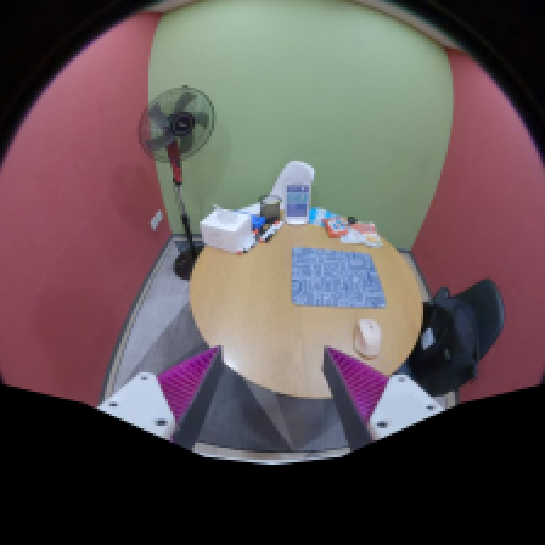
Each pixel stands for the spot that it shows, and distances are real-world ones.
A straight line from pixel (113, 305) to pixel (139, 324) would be 26 cm long.
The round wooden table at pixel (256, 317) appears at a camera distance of 56 cm.
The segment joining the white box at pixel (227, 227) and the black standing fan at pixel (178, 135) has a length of 65 cm.
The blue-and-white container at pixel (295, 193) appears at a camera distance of 79 cm.
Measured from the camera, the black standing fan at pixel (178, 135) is 83 cm away.
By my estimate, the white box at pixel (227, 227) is 68 cm from the camera.
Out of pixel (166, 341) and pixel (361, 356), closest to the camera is pixel (361, 356).
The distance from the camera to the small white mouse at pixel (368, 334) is 48 cm.
